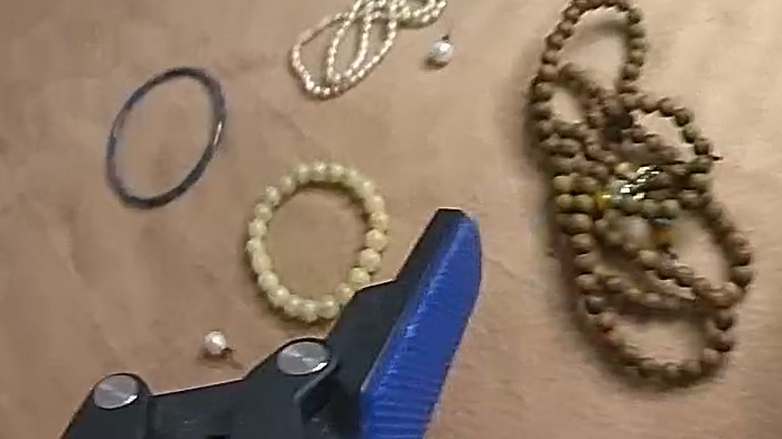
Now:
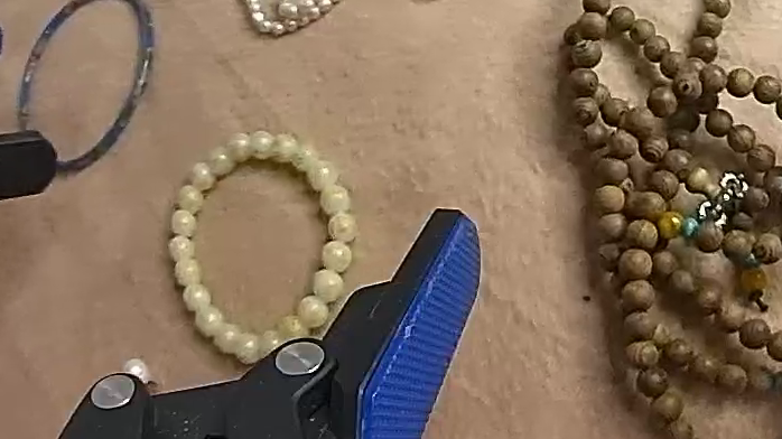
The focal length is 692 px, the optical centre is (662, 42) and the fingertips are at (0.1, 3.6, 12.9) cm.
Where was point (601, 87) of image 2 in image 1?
[554, 115]
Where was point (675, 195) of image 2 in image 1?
[606, 180]
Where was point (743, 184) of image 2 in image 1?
[653, 171]
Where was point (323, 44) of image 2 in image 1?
[359, 101]
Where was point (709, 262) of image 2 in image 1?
[632, 224]
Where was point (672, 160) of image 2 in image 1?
[604, 158]
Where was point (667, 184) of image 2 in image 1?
[601, 173]
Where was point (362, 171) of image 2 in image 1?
[393, 184]
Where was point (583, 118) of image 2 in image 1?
[542, 135]
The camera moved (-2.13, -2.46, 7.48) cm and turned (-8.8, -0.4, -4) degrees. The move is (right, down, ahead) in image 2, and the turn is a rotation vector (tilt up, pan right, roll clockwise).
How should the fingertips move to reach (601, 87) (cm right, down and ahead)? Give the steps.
In image 1: (554, 115)
Lens distortion: small
Without the rotation = (554, 115) rotated by (8.8, 0.4, 4) degrees = (558, 1)
Shift in y = 1 − 87 = -86 px
Pixels from centre = 1 − 42 = -41 px
Depth = (focal length × move down − pixels from centre × move ahead) ÷ shift = (692 × (-2.46) − (-41) × 7.48) ÷ (-86) = (-1702.32 − (-306.68)) ÷ (-86) = -1395.64 ÷ (-86) = 16.2 cm
Right of the camera = (x − centre x) × depth ÷ focal length = (601 − 662) × 16.2 ÷ 692 = -1.4 cm
Down from the camera = (y − centre y) × depth ÷ focal length = (87 − 42) × 16.2 ÷ 692 = 1.1 cm
From the fingertips = (right, down, depth) − fingertips = (-1.4, 1.1, 16.2) − (0.1, 3.6, 12.9) = (-1.5, -2.5, 3.3) cm
If I closed now, would that point be between the fingertips? no
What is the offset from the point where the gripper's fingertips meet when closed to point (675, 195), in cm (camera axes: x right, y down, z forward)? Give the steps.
In image 1: (606, 180)
Lens distortion: small
Without the rotation = (606, 180) rotated by (8.8, 0.4, 4) degrees = (606, 68)
Shift in y = 68 − 195 = -127 px
Pixels from centre = 68 − 42 = 26 px
Depth = (focal length × move down − pixels from centre × move ahead) ÷ shift = (692 × (-2.46) − 26 × 7.48) ÷ (-127) = (-1702.32 − 194.48) ÷ (-127) = -1896.8 ÷ (-127) = 14.9 cm
Right of the camera = (x − centre x) × depth ÷ focal length = (675 − 662) × 14.9 ÷ 692 = 0.3 cm
Down from the camera = (y − centre y) × depth ÷ focal length = (195 − 42) × 14.9 ÷ 692 = 3.3 cm
From the fingertips = (right, down, depth) − fingertips = (0.3, 3.3, 14.9) − (0.1, 3.6, 12.9) = (0.2, -0.3, 2.0) cm
If I closed now, would that point be between the fingertips? no
